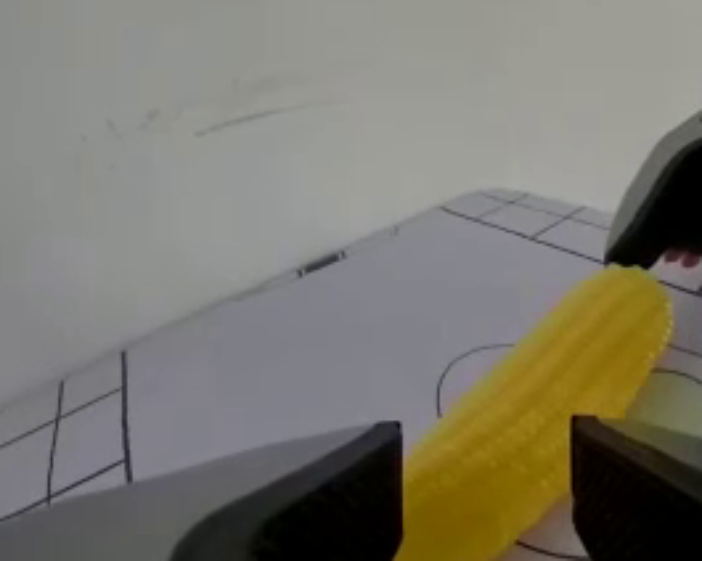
[request] Estimate the distance from the camera to the point at [446, 115]. Round it.
[reply] Approx. 36 centimeters
[request] is the point at [478, 324] nearer to camera compared to the point at [147, 183]
True or false?
[reply] True
[request] How far does the point at [136, 59] lie from the point of view of this shot? Round it.
[reply] Approx. 24 centimeters
[request] What's the depth to the point at [398, 27]? Round it.
[reply] Approx. 31 centimeters
[request] Figure out the depth difference between the point at [581, 6] and the closer point at [348, 308]
Round it.
[reply] Approx. 10 centimeters
[request] Kindly provide the distance between the point at [136, 59] and the point at [446, 115]. Round it.
[reply] Approx. 26 centimeters
[request] Estimate how far the point at [147, 183] lies from the point at [398, 27] in the physical scene. Round it.
[reply] Approx. 23 centimeters
[request] The point at [348, 308] is how far from the point at [478, 324]? Round it.
[reply] Approx. 9 centimeters
